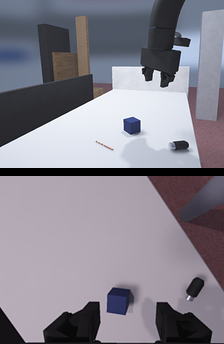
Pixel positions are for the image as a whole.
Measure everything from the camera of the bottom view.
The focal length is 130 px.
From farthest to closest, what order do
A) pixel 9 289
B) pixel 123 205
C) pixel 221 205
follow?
pixel 221 205
pixel 9 289
pixel 123 205

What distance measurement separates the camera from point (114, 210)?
264 millimetres

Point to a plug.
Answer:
(194, 289)

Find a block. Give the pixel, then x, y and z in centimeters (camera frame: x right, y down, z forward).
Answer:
(118, 301), at (1.3, 8.1, 25.0)

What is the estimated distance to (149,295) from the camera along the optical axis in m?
0.268

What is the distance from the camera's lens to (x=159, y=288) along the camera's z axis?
0.852 ft

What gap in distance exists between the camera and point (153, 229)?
24.6cm

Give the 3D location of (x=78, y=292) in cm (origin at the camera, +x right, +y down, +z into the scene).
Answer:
(-7.9, 7.7, 32.0)

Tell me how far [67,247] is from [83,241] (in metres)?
0.043

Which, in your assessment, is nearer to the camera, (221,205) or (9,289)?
(9,289)

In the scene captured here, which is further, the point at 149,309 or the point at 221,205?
the point at 221,205

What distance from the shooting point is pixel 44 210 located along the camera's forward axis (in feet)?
1.028

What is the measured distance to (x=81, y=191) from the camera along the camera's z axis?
0.280 meters

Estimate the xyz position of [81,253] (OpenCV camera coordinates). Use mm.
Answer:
(-67, -16, 302)

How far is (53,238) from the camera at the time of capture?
318 millimetres

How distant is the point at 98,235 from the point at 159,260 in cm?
14.1

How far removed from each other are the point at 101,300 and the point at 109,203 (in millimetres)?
216

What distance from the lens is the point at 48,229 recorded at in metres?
0.318

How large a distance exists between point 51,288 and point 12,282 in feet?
0.380
